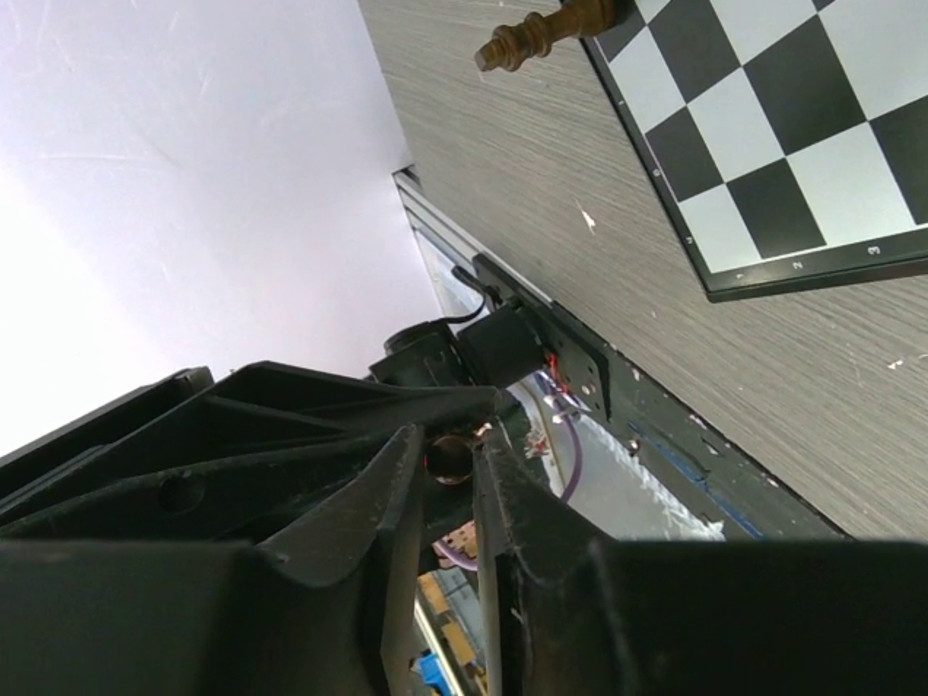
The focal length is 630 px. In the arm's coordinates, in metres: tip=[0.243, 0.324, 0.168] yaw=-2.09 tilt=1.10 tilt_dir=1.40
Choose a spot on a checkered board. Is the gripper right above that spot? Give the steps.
Checkered board: pixel (854, 126)
Spot straight below the gripper: (885, 200)
Gap right in the image ≈ -0.021 m
Gap up in the image ≈ 0.010 m
Image right, in the arm's axes = (cos(yaw), sin(yaw)) = (cos(-2.09), sin(-2.09)) = (-0.496, -0.868)
Image up, in the arm's axes = (-sin(yaw), cos(yaw)) = (0.868, -0.496)
Move = gap right × image right + gap up × image up = -0.021 × (-0.496, -0.868) + 0.010 × (0.868, -0.496) = (0.019, 0.013) m
New position = tip + move = (0.243, 0.324) + (0.019, 0.013) = (0.262, 0.337) m
Distance to move = √(0.019² + 0.013²) = 0.023 m
Lined up (within 0.02 m)? 0.023 ≥ 0.02, so no
